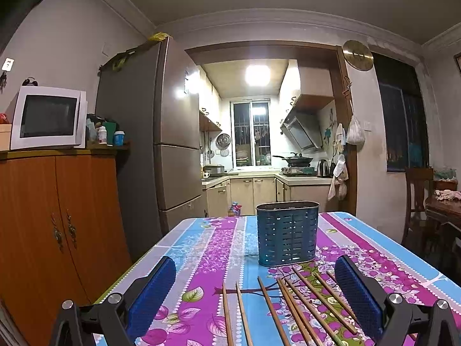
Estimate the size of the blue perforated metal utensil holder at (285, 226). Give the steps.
Actual span ≈ 15.6 cm
Edges: (287, 201), (290, 264)
Span in the image = √((290 − 287)² + (264 − 201)²) = 63 px
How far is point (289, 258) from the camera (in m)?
0.450
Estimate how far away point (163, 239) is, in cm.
62.5
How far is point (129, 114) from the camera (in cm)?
89.4
